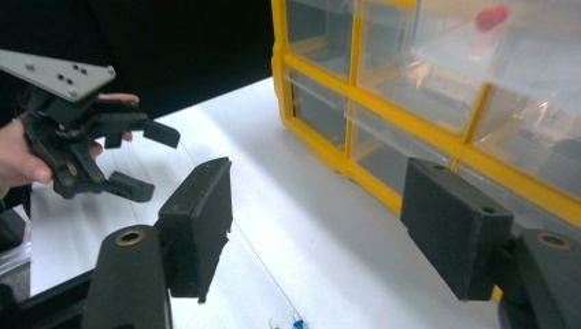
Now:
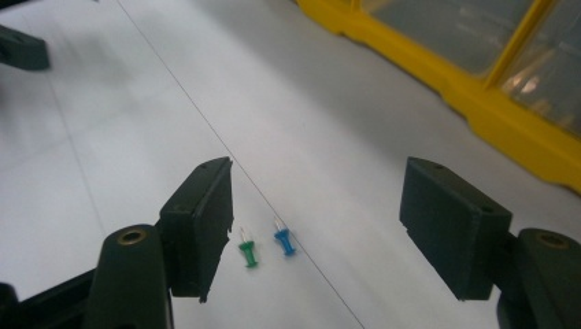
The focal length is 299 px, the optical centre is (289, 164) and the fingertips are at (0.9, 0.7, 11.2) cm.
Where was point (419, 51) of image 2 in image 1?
[391, 193]
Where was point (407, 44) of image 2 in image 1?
[383, 187]
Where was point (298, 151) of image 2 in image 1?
[309, 260]
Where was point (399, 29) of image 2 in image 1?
[377, 176]
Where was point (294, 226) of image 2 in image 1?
[307, 317]
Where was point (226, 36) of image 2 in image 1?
[257, 169]
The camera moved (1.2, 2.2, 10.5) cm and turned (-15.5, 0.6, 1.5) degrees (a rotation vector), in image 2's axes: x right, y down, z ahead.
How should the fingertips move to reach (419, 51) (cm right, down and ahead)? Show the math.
In image 1: (391, 193)
Lens distortion: small
Corrected for the turn = (391, 193) rotated by (15.5, -0.6, -1.5) degrees = (388, 109)
Parallax in y = 109 - 51 = 58 px
Pixels from centre = 109 - 164 = -55 px
Depth = (focal length * move down - pixels from centre * move ahead) / parallax = (299 * 2.2 - (-55) * 10.5) / 58 = (657.8 - (-577.5)) / 58 = 1235.3 / 58 = 21.3 cm
Right of the camera = (x - centre x) * depth / focal length = (419 - 289) * 21.3 / 299 = 9.3 cm
Down from the camera = (y - centre y) * depth / focal length = (51 - 164) * 21.3 / 299 = -8.0 cm
Offset = (right, down, depth) - fingertips = (9.3, -8.0, 21.3) - (0.9, 0.7, 11.2) = (8.4, -8.7, 10.1) cm
Would the fingertips close on that exact spot? no
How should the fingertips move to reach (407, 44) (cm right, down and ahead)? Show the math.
In image 1: (383, 187)
Lens distortion: small
Corrected for the turn = (383, 187) rotated by (15.5, -0.6, -1.5) degrees = (381, 103)
Parallax in y = 103 - 44 = 59 px
Pixels from centre = 103 - 164 = -61 px
Depth = (focal length * move down - pixels from centre * move ahead) / parallax = (299 * 2.2 - (-61) * 10.5) / 59 = (657.8 - (-640.5)) / 59 = 1298.3 / 59 = 22.0 cm
Right of the camera = (x - centre x) * depth / focal length = (407 - 289) * 22.0 / 299 = 8.7 cm
Down from the camera = (y - centre y) * depth / focal length = (44 - 164) * 22.0 / 299 = -8.8 cm
Offset = (right, down, depth) - fingertips = (8.7, -8.8, 22.0) - (0.9, 0.7, 11.2) = (7.8, -9.5, 10.8) cm
Would the fingertips close on that exact spot? no
